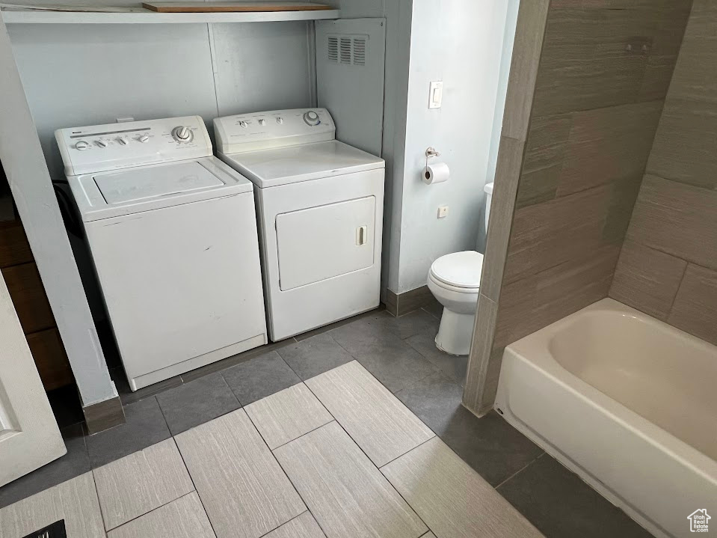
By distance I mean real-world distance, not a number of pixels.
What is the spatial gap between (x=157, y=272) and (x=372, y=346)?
1.06 meters

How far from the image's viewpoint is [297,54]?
2.66 metres

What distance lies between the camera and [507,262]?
1.69m

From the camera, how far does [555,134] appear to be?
155 centimetres

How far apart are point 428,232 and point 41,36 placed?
1928 millimetres

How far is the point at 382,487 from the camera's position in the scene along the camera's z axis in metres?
1.71

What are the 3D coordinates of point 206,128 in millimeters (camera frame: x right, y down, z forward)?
(-766, -709, 2510)

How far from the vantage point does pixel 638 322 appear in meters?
2.03

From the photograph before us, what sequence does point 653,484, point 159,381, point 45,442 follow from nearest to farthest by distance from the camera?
1. point 653,484
2. point 45,442
3. point 159,381

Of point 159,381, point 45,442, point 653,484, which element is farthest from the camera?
point 159,381

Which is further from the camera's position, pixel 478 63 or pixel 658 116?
pixel 478 63

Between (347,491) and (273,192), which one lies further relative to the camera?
(273,192)

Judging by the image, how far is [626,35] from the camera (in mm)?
1555

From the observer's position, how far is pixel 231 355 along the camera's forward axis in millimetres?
2363

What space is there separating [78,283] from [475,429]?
155 cm

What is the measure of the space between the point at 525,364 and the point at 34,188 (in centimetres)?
171

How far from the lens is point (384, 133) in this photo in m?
2.40

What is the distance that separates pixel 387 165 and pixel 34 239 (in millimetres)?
1512

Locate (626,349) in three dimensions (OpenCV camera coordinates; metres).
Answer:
(1.11, 0.33, 2.06)

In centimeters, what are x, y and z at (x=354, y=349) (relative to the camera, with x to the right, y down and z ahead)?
(-2, 39, 243)

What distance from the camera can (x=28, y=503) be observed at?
165cm

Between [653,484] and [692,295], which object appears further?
[692,295]

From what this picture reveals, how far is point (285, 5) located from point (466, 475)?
2175 millimetres
